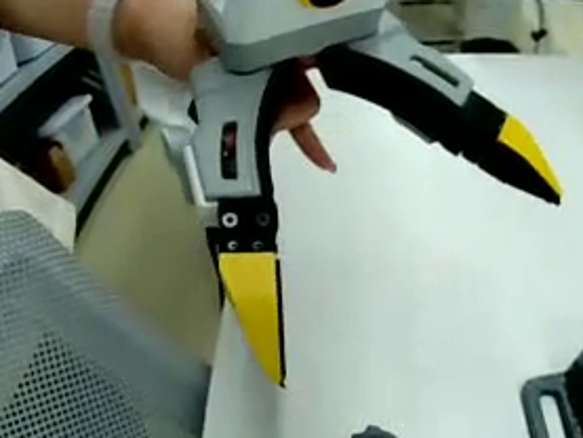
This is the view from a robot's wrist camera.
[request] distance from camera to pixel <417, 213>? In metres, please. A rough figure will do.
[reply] 0.34 metres
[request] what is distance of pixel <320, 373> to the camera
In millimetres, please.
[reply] 254 millimetres
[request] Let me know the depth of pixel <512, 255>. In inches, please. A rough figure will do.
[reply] 12 inches
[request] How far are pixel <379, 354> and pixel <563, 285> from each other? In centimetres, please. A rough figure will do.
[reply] 14 centimetres
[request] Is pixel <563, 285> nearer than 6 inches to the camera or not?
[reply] no
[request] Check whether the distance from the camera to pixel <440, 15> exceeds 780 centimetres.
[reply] no
